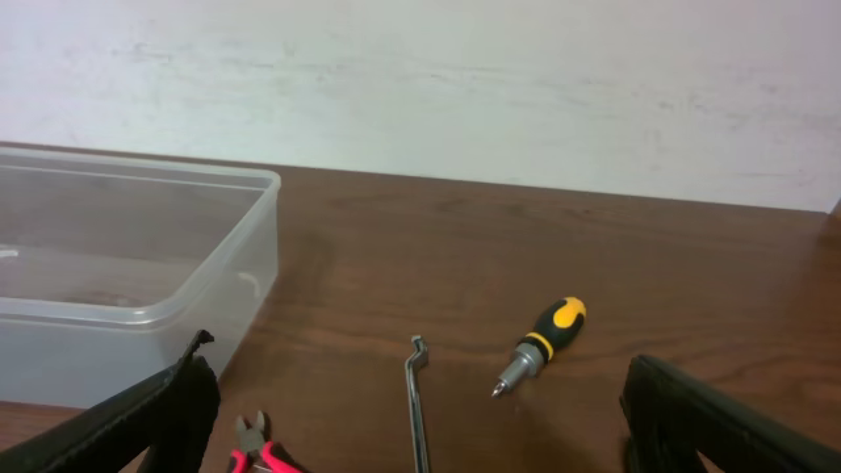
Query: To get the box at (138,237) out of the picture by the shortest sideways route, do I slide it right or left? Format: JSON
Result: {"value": "left"}
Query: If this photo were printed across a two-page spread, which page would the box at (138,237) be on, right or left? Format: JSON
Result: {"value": "left"}
